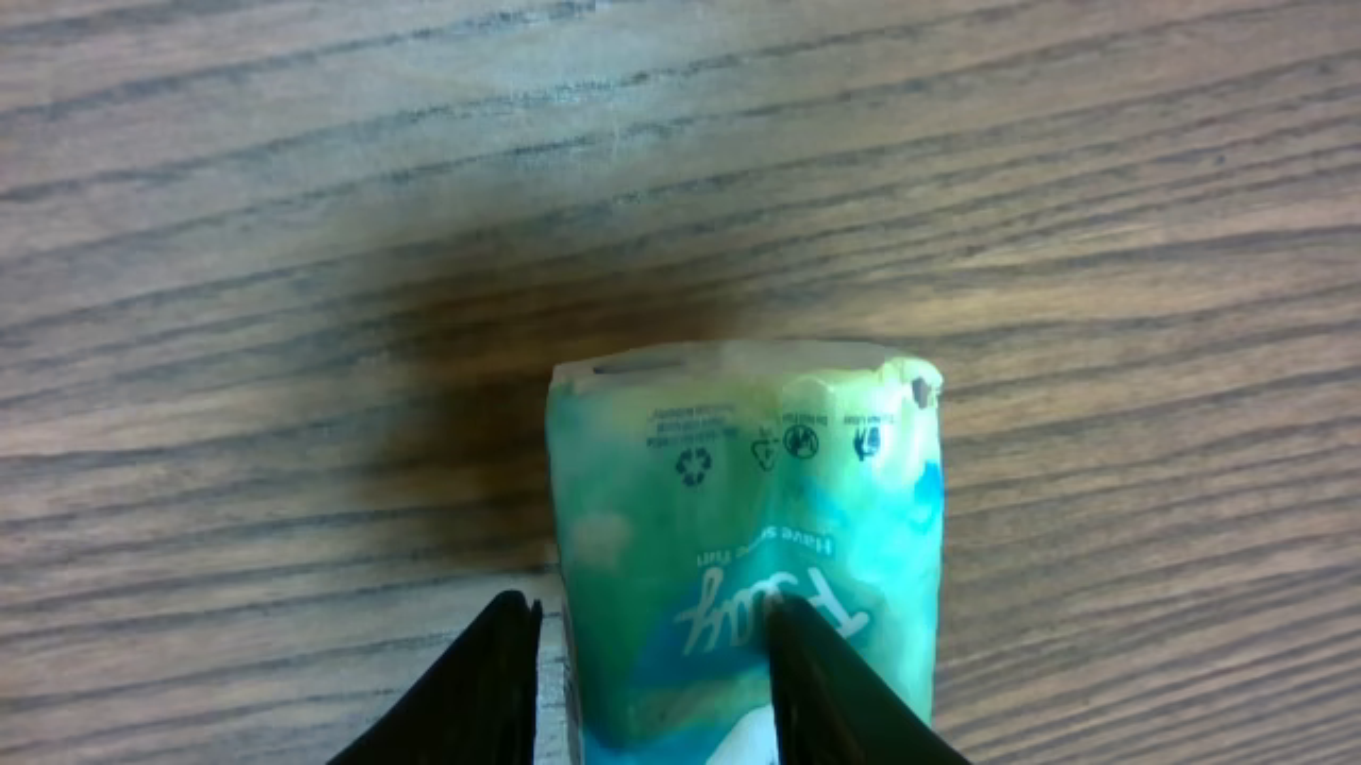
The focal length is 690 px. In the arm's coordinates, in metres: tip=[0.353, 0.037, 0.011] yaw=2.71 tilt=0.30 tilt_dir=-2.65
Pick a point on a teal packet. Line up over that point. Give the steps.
Teal packet: pixel (745, 449)
Going straight down, the gripper lands at: (672, 632)
Gap right in the picture ≈ 0.007 m
Gap up in the picture ≈ 0.028 m
Picture right, in the arm's axes = (cos(yaw), sin(yaw)) = (cos(2.71), sin(2.71)) = (-0.908, 0.418)
Picture up, in the arm's axes = (-sin(yaw), cos(yaw)) = (-0.418, -0.908)
Move = gap right · picture right + gap up · picture up = 0.007 · (-0.908, 0.418) + 0.028 · (-0.418, -0.908) = (-0.018, -0.022) m
Target = tip + move = (0.353, 0.037) + (-0.018, -0.022) = (0.335, 0.015) m
Length of the move = √((-0.018)² + (-0.022)²) = 0.028 m
Lined up before moving (within 0.02 m)? 0.028 ≥ 0.02, so no
